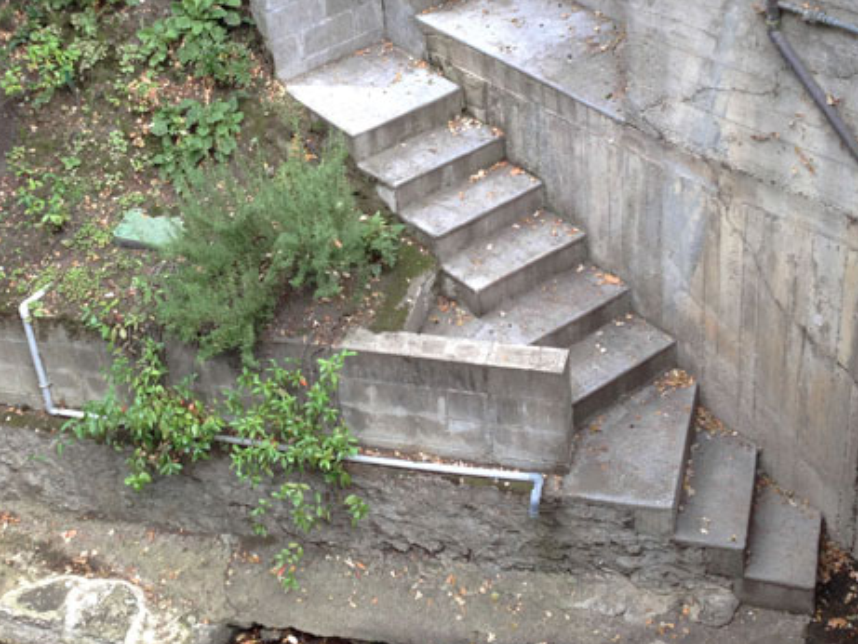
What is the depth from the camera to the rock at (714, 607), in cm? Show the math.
Edge pixels: (694, 607), (738, 607)
True size parallel to the image plane ≈ 27.5 cm
Apparent size = 738 - 694 = 44 px
Focal length ≈ 1310 px
Depth = focal length * true size / apparent size = 1310 * 27.5 / 44 = 818.8 cm
